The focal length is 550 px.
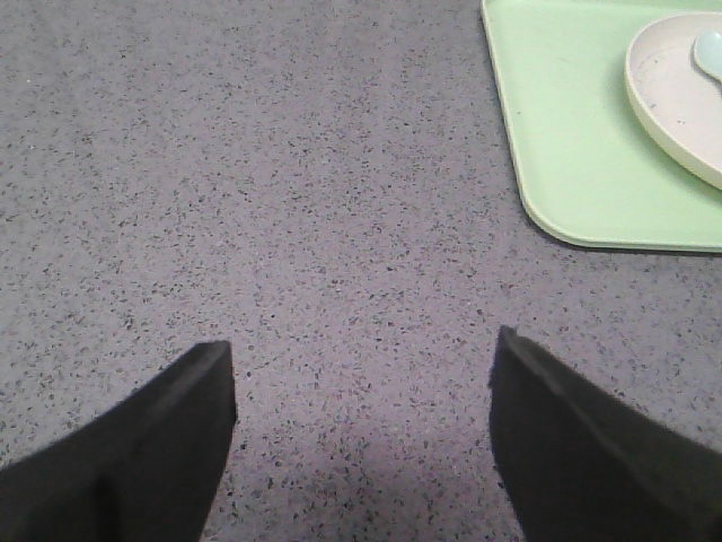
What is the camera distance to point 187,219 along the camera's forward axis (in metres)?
0.310

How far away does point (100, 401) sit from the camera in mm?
249

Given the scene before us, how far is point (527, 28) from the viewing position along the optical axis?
0.443 m

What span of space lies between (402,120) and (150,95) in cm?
16.7

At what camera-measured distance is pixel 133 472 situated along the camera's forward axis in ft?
0.241

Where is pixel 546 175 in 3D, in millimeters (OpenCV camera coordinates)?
(117, -44, 351)

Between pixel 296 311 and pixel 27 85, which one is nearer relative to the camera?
pixel 296 311

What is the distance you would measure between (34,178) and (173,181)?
77 millimetres

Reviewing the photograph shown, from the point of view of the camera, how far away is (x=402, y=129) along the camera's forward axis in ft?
1.206

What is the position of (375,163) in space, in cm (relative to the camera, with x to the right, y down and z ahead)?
(0.8, -5.2, 34.7)

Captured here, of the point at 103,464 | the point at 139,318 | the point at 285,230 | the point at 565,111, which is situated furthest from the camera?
the point at 565,111

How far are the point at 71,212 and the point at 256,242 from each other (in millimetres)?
103

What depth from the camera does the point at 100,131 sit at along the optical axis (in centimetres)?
34.4

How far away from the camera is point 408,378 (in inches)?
10.47

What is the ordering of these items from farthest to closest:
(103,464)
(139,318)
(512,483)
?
(139,318) > (512,483) > (103,464)

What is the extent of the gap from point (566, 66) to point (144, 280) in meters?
0.334

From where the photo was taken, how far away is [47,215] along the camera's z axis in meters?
0.305

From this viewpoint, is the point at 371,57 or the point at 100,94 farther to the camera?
the point at 371,57

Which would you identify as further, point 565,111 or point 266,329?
point 565,111

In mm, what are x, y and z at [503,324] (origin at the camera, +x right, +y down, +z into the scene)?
(73, 41, 287)

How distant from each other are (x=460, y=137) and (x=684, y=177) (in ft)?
0.475

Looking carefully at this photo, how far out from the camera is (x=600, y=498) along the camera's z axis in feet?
0.248

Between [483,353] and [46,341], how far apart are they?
21.0 centimetres
